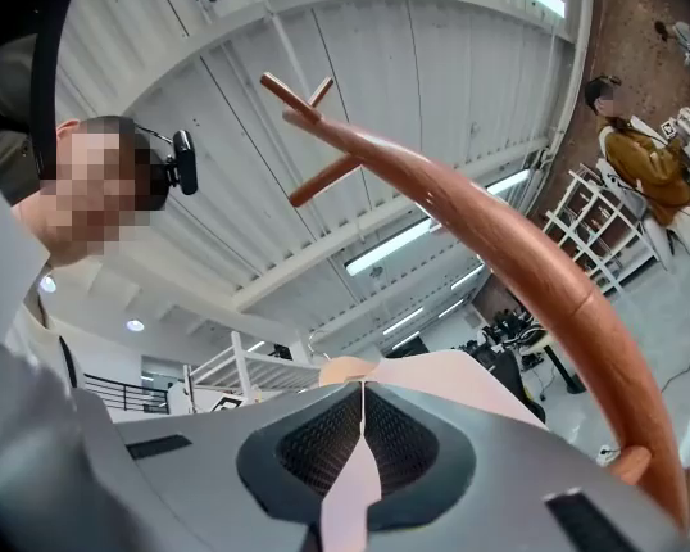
[request] Find the distance between the spot at pixel <393, 270> and the camera. Answer in m.
[reply] 3.49 m
[request] how far between the spot at pixel <431, 258> and the spot at pixel <393, 270>
Answer in m.
[reply] 1.06 m
[request] Give me the depth of the spot at pixel <199, 234>. Answer in m.
[reply] 1.56 m
[request] Is the spot at pixel <384, 284> or the spot at pixel <367, 256> the nearer one?
[reply] the spot at pixel <367, 256>
